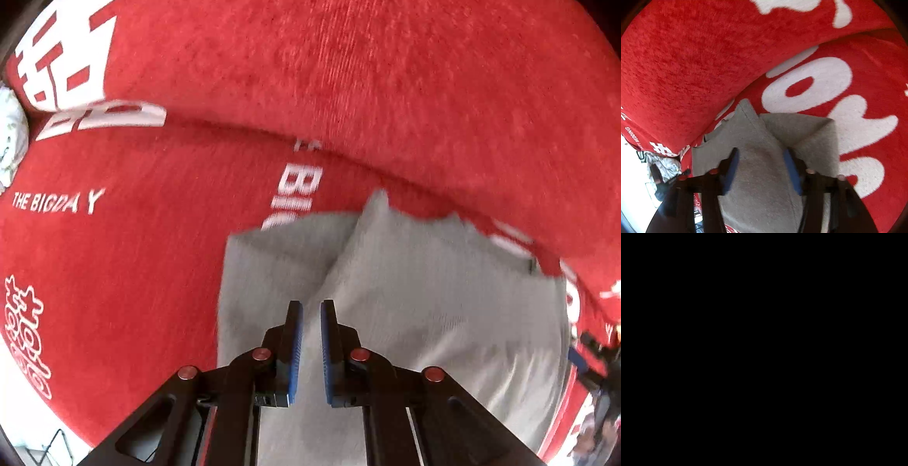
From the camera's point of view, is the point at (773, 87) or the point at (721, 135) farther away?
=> point at (721, 135)
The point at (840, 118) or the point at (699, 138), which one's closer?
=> point at (840, 118)
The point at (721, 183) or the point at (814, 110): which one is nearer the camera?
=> point at (721, 183)
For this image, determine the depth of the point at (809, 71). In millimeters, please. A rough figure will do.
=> 141
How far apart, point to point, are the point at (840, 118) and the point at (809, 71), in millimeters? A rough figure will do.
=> 80
